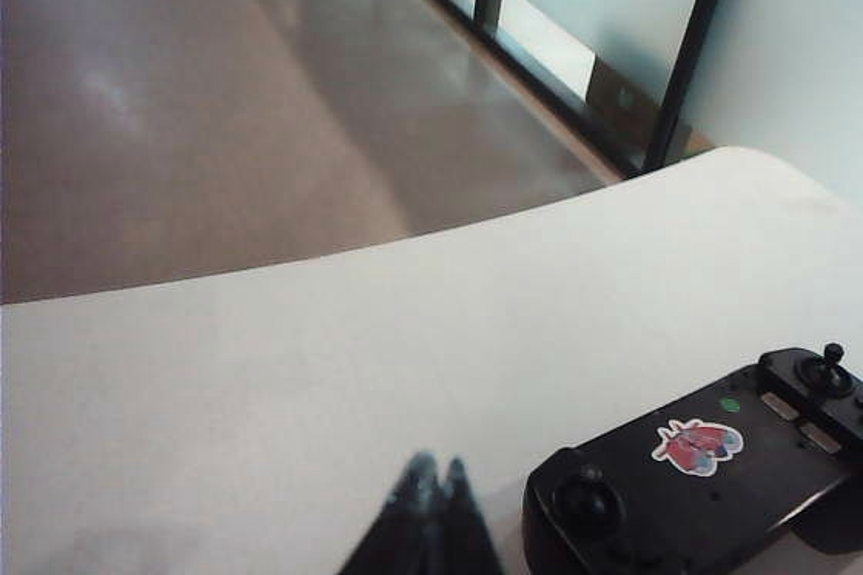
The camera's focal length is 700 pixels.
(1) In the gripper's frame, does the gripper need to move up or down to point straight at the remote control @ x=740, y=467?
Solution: down
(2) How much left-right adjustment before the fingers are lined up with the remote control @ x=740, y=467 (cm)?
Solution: right: 12.1
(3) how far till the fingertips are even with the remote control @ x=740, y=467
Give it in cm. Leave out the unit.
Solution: 17.3
